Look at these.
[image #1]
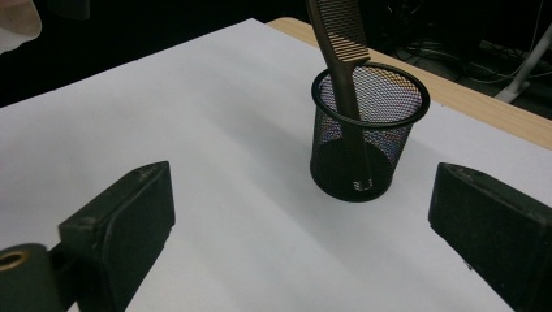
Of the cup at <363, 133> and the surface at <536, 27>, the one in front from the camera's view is the cup at <363, 133>.
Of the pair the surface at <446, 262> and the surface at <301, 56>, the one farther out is the surface at <301, 56>.
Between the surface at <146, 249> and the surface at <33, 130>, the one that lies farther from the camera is the surface at <33, 130>.
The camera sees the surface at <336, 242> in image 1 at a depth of 24.0 centimetres.
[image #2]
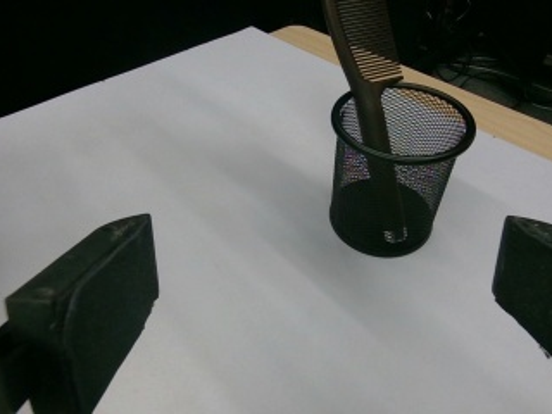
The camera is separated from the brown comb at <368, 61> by 25.1 centimetres.
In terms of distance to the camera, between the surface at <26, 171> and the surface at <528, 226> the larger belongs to the surface at <26, 171>.
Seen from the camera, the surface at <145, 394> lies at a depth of 22.4 centimetres.
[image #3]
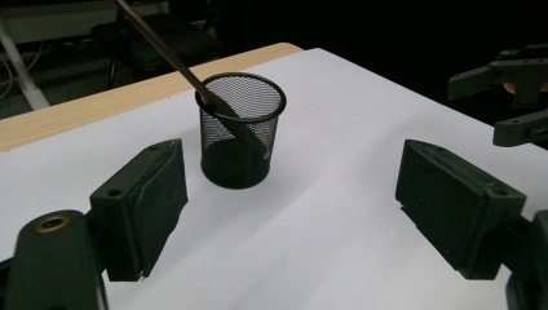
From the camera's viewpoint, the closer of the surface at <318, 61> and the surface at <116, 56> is the surface at <318, 61>.
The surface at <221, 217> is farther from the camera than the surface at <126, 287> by 6.1 centimetres.
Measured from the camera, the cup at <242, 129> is 26.0 centimetres away.
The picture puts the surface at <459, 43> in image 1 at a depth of 152.0 centimetres.
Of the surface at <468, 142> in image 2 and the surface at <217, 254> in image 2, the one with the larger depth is the surface at <217, 254> in image 2.
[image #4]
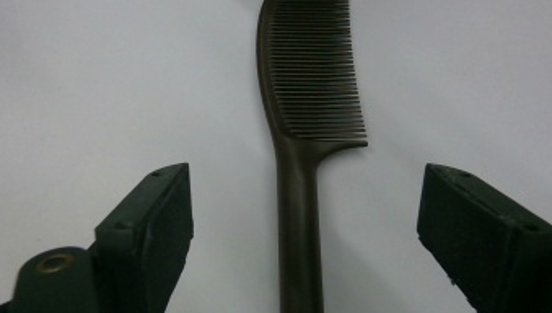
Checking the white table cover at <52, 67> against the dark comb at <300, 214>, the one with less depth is the dark comb.
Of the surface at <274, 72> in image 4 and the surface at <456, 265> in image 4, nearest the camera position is the surface at <456, 265> in image 4.
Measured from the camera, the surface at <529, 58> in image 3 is 27.0 centimetres away.
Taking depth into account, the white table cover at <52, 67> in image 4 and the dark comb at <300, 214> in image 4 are 15.9 centimetres apart.
